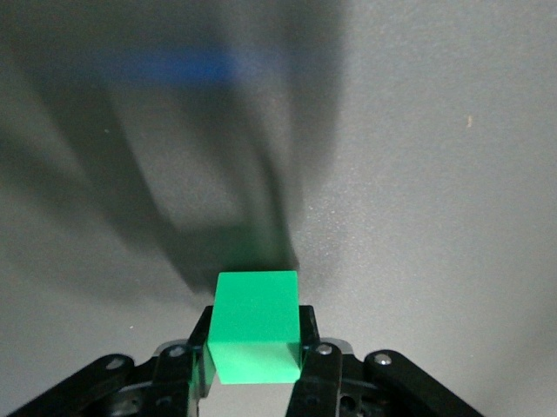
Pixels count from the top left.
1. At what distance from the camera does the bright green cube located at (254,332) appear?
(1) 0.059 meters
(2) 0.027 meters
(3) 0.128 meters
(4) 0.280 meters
3
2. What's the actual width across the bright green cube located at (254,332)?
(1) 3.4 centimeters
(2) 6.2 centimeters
1
